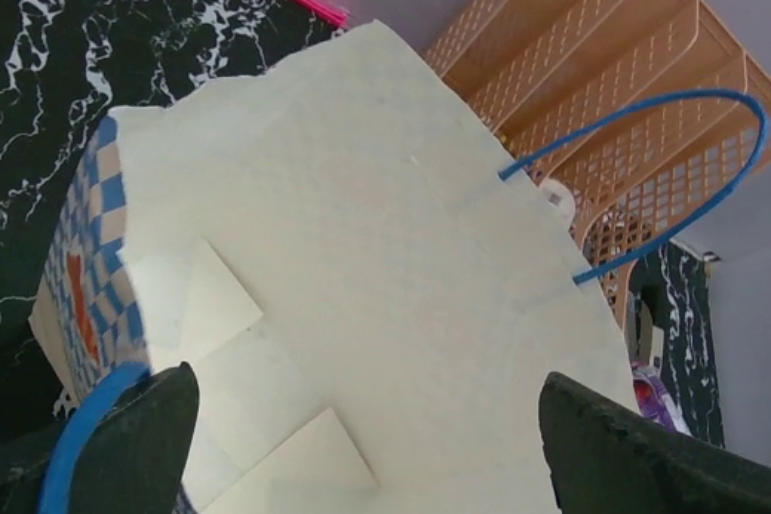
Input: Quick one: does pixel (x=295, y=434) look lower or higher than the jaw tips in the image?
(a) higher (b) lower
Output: b
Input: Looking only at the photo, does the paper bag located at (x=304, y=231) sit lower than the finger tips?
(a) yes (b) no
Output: b
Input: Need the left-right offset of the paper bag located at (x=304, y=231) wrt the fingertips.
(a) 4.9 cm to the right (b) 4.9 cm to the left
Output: b
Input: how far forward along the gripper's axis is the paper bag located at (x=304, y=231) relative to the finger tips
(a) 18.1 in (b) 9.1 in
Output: b
